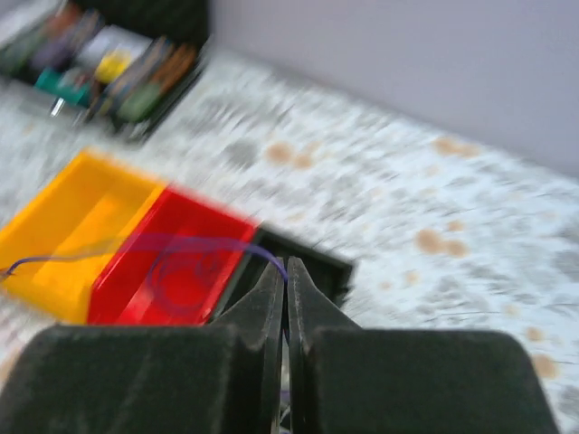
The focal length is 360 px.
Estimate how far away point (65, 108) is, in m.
0.520
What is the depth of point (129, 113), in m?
0.514
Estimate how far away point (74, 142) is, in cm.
52.9
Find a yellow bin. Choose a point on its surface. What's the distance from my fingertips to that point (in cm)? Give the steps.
Where the fingertips would meet: pixel (286, 266), depth ≈ 14.9 cm
Yellow bin: pixel (95, 202), depth ≈ 47.8 cm
Ahead = object depth - fingertip depth = 47.8 - 14.9 = 32.9 cm
Right of the fingertips ≈ -26.2 cm
Down from the fingertips ≈ -4.3 cm
Total distance = √(ahead² + right² + down²) = √(32.9² + (-26.2)² + (-4.3)²) = 42.3 cm
